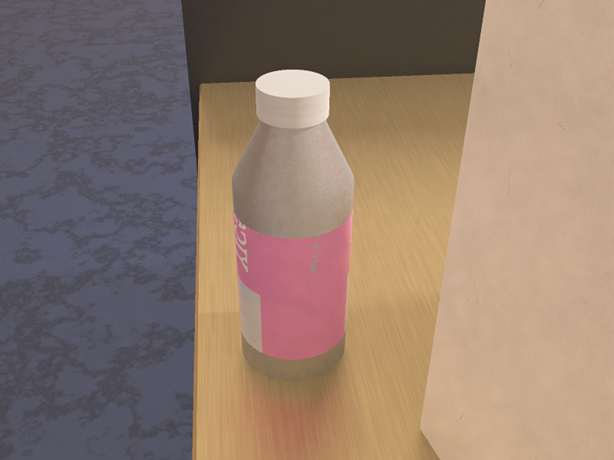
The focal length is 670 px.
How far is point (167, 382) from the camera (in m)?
1.19
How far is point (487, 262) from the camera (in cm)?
22.6
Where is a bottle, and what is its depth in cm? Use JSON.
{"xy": [292, 231], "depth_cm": 27.9}
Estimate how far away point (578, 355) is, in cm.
19.1
